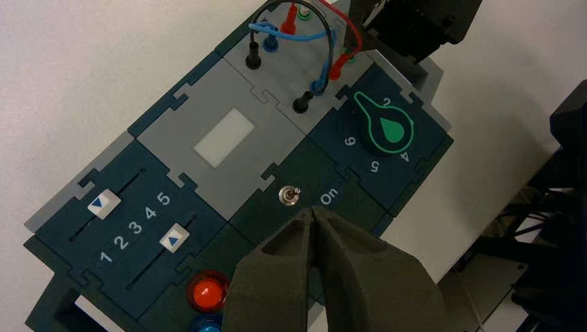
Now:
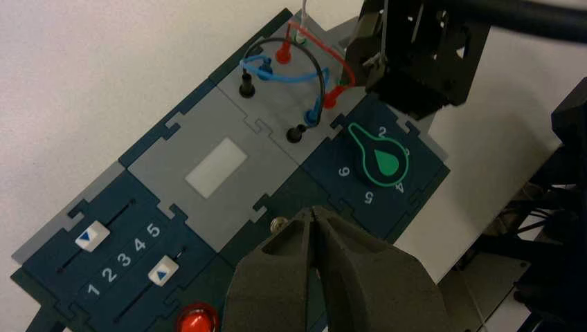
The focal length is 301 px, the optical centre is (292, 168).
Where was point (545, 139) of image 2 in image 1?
[544, 142]
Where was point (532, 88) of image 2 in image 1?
[531, 91]
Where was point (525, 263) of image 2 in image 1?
[523, 266]
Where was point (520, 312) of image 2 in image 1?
[517, 314]
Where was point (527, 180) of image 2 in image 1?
[526, 183]
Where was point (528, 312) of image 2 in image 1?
[525, 314]
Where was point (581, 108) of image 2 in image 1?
[580, 111]
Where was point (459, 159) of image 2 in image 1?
[458, 161]
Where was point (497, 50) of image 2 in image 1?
[497, 52]
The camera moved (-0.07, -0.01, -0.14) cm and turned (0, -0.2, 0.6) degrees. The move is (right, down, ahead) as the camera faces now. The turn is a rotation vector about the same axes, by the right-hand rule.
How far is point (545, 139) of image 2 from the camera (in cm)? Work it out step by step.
Same point in image 1: (544, 142)
Lens distortion: small
Corrected for the turn = (544, 142) rotated by (0, 0.2, -0.6) degrees = (546, 139)
Parallax in x = 546 - 545 = 1 px, too small to triangulate
Depth by eye ≈ 40.0 cm
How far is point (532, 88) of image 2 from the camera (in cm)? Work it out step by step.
Same point in image 1: (531, 91)
Lens distortion: small
Corrected for the turn = (531, 91) rotated by (0, 0.2, -0.6) degrees = (532, 88)
Parallax in x = 532 - 532 = 0 px, too small to triangulate
Depth by eye ≈ 40.5 cm
